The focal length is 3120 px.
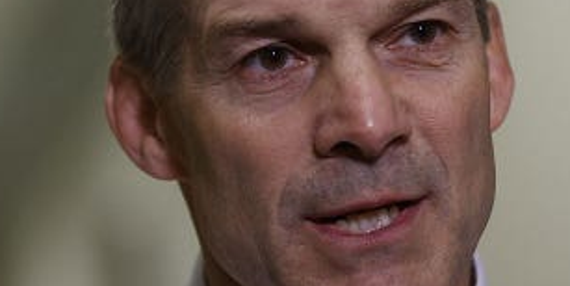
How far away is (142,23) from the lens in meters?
3.58

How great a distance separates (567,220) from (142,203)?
4.04ft

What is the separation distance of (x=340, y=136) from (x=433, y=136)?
14 cm

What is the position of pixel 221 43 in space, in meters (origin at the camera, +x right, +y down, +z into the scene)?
(-0.07, -0.11, 3.32)

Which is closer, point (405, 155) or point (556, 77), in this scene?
point (405, 155)

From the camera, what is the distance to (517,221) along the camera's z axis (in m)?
6.30

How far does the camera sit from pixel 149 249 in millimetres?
7036

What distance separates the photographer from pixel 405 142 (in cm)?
315

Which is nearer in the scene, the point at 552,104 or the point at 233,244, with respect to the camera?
the point at 233,244

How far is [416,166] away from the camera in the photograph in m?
3.14

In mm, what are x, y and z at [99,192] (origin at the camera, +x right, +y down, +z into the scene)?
(-430, 114, 7216)

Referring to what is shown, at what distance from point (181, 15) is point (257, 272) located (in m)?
0.34

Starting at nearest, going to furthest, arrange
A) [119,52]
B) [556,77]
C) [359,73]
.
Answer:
1. [359,73]
2. [119,52]
3. [556,77]

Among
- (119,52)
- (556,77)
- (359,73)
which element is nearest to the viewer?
(359,73)

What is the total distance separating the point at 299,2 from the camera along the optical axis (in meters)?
3.18

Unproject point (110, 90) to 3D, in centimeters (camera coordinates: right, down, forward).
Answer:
(-21, -6, 382)

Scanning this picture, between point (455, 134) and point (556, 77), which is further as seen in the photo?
point (556, 77)

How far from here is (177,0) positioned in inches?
136

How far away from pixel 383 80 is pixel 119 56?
68 cm

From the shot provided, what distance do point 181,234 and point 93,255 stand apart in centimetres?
36

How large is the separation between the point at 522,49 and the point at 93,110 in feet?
4.56

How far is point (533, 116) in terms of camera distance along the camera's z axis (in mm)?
6250

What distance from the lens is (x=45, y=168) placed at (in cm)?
727
